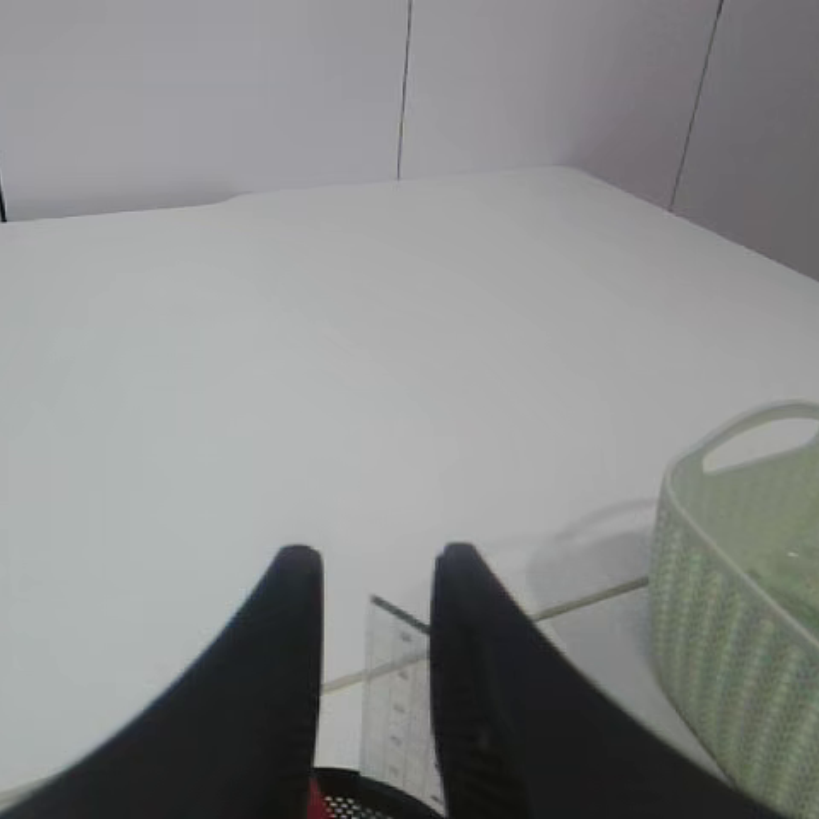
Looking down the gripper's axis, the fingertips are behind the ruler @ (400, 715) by 0.037 m.
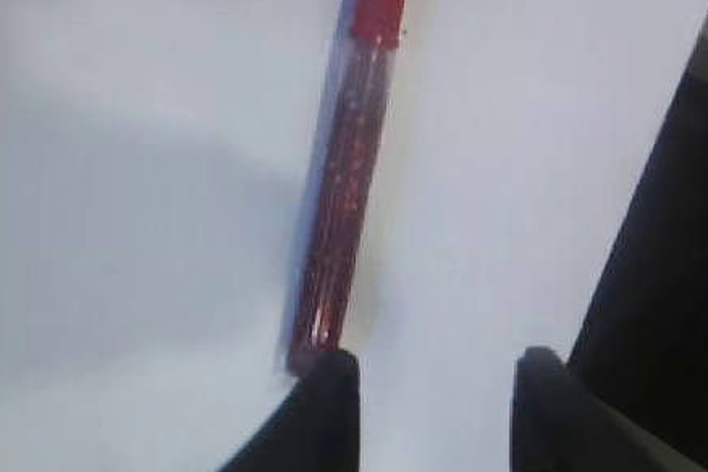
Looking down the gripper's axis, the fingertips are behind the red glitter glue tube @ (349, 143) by 0.095 m.
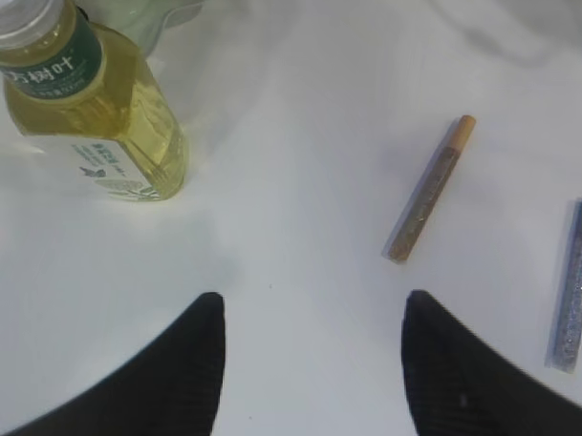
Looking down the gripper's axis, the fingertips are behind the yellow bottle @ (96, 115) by 0.120 m.
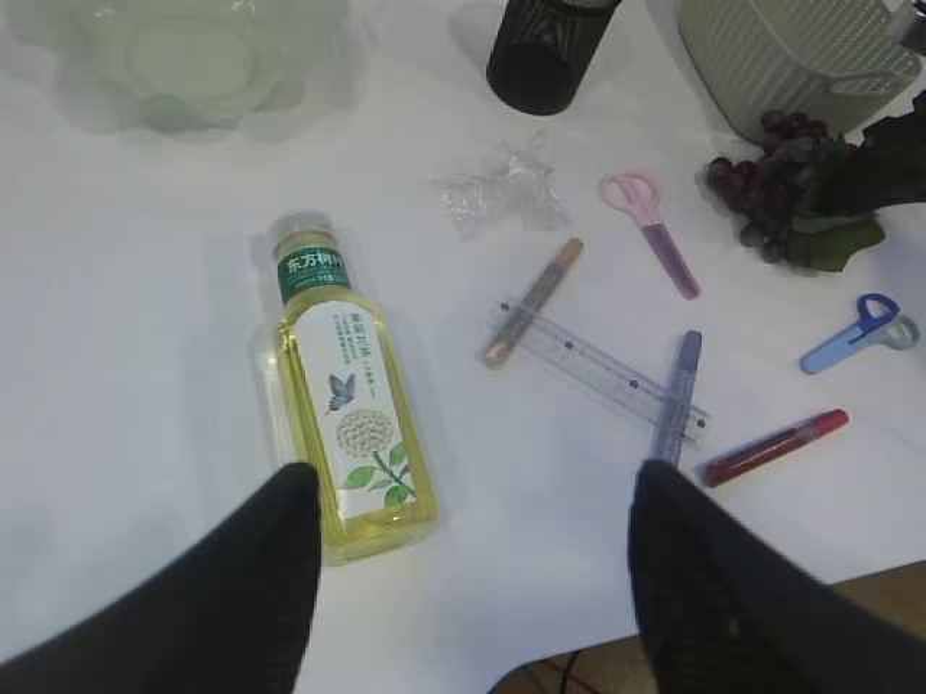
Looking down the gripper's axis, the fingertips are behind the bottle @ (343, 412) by 0.219 m.
